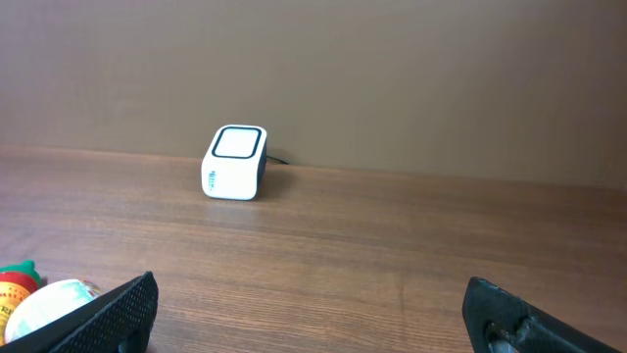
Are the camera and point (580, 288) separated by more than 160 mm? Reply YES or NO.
YES
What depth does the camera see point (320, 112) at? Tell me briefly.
588 mm or so.
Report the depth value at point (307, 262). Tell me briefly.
384 mm or so.
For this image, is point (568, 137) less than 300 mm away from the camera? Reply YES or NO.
NO
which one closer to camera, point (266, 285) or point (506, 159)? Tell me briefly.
Pretty sure it's point (266, 285).
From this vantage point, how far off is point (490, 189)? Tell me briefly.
575 mm or so.
